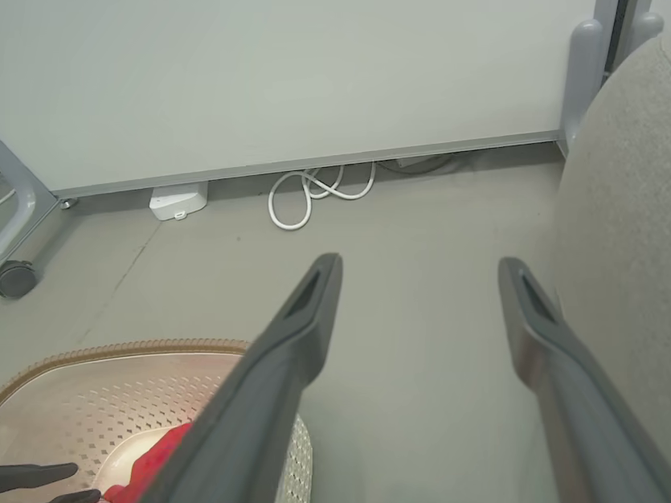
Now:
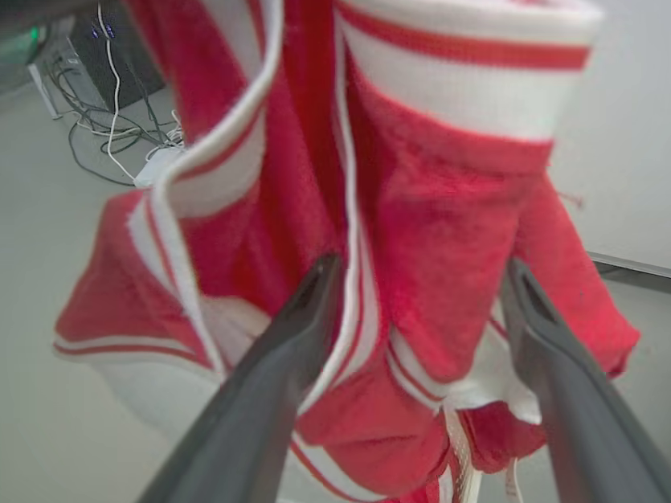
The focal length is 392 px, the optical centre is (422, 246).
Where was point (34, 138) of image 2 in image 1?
out of view
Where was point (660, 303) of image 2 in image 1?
[497, 178]
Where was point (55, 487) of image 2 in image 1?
out of view
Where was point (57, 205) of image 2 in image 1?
out of view
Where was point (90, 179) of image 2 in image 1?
out of view
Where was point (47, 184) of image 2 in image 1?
out of view
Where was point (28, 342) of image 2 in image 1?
out of view
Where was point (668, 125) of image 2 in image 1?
out of view
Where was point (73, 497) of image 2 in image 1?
out of view
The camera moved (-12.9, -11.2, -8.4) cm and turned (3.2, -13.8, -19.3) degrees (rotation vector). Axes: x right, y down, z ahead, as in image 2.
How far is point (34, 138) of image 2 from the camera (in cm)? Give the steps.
In image 1: out of view, so can't triangulate
Depth by eye: about 140.9 cm
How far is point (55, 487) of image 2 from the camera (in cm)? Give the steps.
In image 1: out of view, so can't triangulate
Depth by eye: about 53.6 cm
